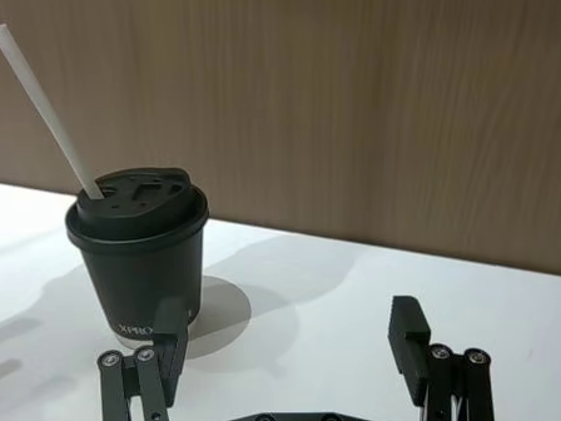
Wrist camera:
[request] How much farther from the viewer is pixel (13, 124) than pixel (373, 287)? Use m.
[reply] 0.127 m
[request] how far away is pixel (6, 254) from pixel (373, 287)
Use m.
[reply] 0.330 m
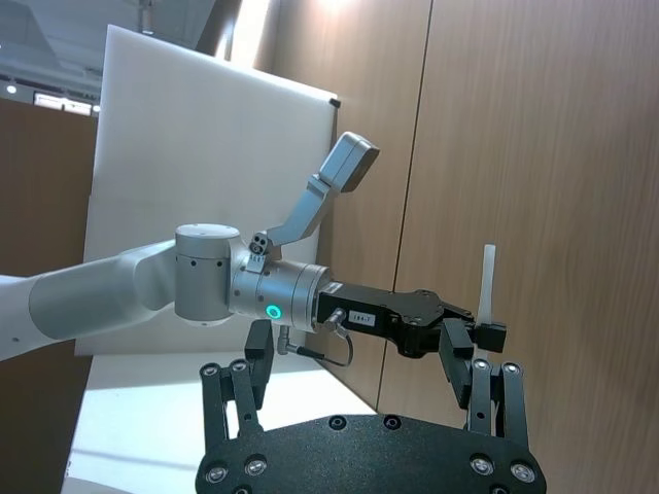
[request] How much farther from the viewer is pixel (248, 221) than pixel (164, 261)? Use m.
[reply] 0.520 m
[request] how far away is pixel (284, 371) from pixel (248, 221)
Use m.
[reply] 0.339 m
